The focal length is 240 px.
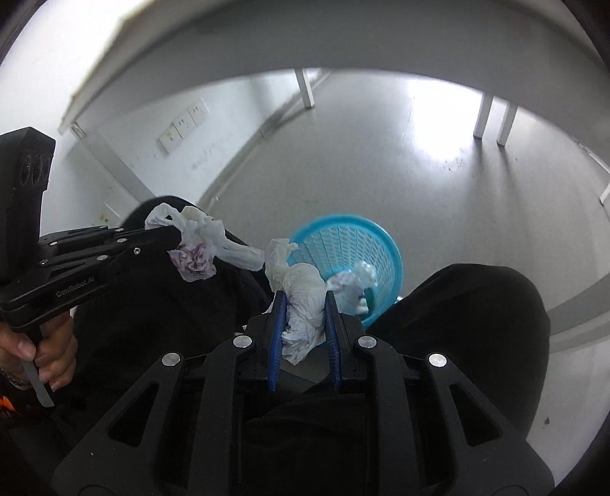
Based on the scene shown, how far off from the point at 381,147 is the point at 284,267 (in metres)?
1.044

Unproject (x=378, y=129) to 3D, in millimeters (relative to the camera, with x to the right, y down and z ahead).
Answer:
(386, -582, 1072)

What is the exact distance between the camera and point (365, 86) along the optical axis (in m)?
1.347

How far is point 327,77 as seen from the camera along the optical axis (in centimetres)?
154.3

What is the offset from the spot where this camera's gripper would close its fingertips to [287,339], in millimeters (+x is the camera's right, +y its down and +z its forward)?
(-9, 9, -27)

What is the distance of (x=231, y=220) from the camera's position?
3.162 ft

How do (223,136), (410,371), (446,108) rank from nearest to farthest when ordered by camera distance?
1. (410,371)
2. (223,136)
3. (446,108)

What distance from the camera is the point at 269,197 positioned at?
98.2 centimetres

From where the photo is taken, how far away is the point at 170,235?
0.158 metres

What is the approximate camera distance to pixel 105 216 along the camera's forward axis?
584 mm

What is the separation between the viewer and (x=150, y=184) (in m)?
0.722

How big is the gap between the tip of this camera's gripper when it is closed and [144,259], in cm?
11.8

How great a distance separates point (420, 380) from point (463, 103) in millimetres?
1750

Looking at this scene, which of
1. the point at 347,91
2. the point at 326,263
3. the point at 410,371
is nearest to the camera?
the point at 410,371

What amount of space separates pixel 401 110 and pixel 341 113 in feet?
1.202

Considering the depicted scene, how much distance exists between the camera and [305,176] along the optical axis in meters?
0.999

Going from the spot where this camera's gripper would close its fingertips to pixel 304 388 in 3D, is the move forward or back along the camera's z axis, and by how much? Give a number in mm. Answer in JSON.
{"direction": "forward", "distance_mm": 126}

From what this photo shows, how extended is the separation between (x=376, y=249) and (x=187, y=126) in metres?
0.833

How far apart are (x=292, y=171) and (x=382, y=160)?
0.410 metres

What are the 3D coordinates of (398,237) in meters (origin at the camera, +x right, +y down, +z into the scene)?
(0.330, -0.013, 0.763)

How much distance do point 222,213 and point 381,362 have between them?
102.2cm

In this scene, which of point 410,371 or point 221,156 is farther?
point 221,156

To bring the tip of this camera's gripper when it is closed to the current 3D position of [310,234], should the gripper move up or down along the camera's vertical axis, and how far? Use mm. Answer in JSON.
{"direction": "up", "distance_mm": 53}

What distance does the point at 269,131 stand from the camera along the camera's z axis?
4.053 feet

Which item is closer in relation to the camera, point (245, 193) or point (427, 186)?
point (427, 186)

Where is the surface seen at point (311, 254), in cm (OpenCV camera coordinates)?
(2.2, 3.4, 62.5)

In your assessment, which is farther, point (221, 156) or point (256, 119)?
point (256, 119)
